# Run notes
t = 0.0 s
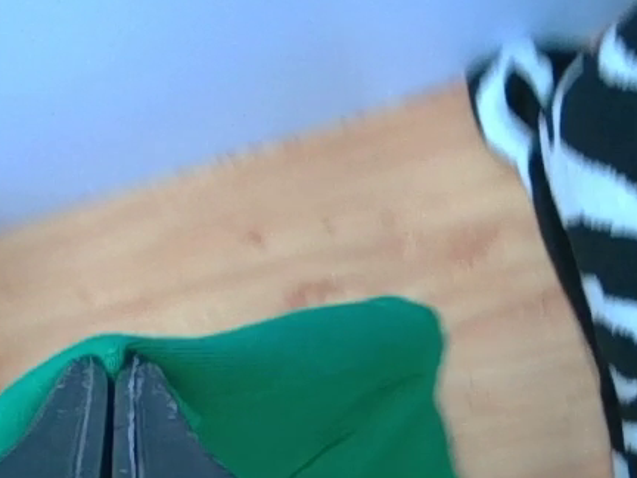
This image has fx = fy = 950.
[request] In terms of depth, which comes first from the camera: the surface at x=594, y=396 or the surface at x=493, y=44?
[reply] The surface at x=594, y=396
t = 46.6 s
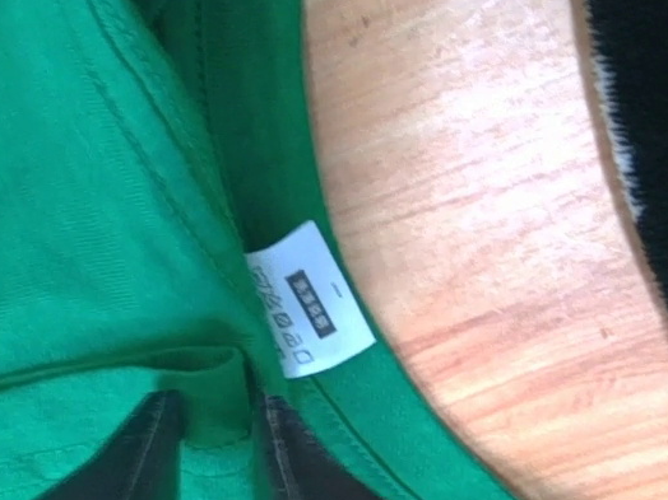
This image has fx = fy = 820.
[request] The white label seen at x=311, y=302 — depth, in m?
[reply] Around 0.157m
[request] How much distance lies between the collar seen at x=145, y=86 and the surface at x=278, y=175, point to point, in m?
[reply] Around 0.031m
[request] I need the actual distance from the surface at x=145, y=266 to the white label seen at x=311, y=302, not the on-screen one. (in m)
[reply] Around 0.032m
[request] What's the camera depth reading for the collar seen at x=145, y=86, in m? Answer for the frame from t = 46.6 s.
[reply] Around 0.134m
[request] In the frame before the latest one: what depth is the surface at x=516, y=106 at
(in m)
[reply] Around 0.735m
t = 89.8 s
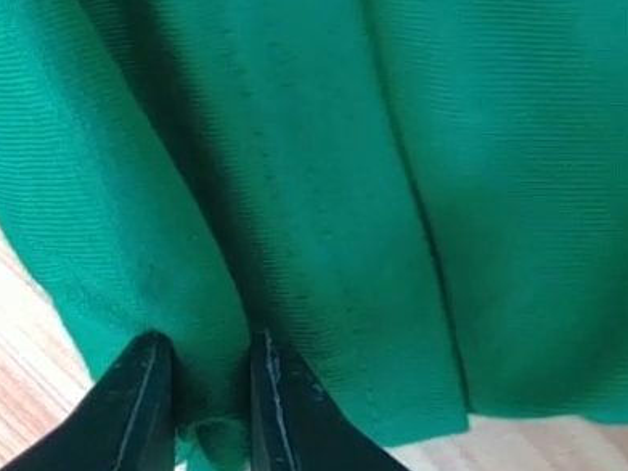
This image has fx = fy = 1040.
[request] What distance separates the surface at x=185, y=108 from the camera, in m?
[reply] Around 0.156m
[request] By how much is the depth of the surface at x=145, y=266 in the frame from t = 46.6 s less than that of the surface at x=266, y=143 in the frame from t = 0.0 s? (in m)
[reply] 0.651m
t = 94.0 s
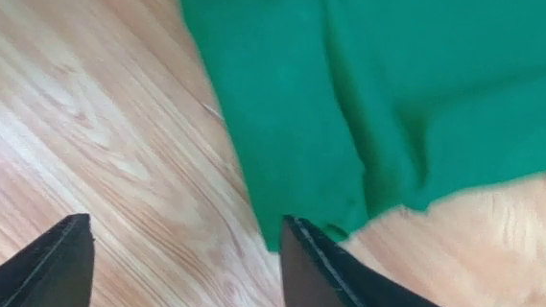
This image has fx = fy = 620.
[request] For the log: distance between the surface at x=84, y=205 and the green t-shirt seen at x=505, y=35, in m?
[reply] Around 0.183m
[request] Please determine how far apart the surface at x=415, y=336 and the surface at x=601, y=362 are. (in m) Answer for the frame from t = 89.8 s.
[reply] Around 0.027m
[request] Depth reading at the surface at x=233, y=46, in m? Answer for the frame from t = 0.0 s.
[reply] Around 0.695m
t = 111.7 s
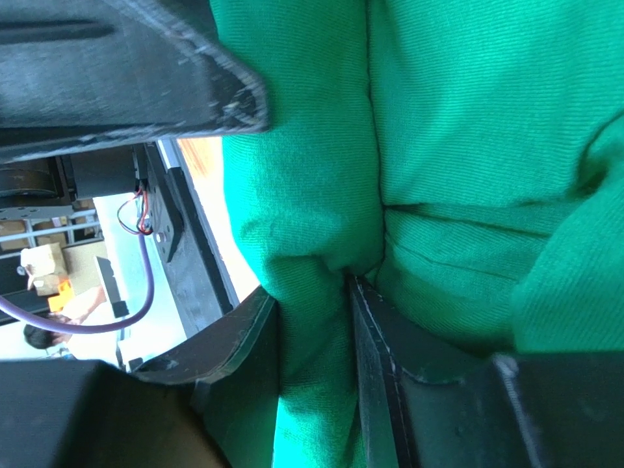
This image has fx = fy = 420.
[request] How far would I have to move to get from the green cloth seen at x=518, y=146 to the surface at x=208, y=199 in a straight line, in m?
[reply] Around 0.230m
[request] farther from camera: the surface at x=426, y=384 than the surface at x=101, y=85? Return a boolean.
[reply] False
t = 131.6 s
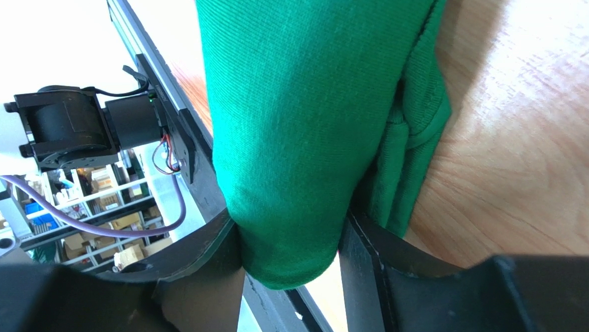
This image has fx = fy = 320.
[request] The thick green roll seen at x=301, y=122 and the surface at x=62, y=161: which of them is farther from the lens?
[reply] The surface at x=62, y=161
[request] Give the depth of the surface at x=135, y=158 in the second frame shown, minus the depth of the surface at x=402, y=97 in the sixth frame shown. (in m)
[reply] 0.040m
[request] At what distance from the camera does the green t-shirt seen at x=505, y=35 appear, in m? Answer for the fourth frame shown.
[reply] Around 0.267m
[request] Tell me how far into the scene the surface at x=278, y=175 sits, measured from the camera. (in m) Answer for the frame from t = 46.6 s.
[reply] Around 0.154m
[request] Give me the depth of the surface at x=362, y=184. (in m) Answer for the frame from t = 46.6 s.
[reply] Around 0.160m
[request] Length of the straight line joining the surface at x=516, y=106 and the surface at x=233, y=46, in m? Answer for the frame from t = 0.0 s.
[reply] Around 0.209m
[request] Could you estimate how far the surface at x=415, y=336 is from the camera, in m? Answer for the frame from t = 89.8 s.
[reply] Around 0.159m
